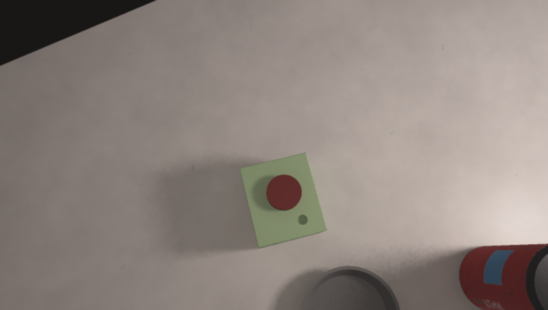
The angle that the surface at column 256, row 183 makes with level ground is 0°.
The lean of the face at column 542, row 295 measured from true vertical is 90°.
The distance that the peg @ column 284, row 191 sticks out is 0.8 cm.
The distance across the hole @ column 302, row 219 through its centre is 0.9 cm.
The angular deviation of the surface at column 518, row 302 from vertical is 0°.
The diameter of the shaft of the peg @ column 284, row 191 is 3.3 cm.
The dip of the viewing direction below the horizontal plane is 77°.
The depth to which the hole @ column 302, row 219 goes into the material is 0.6 cm.
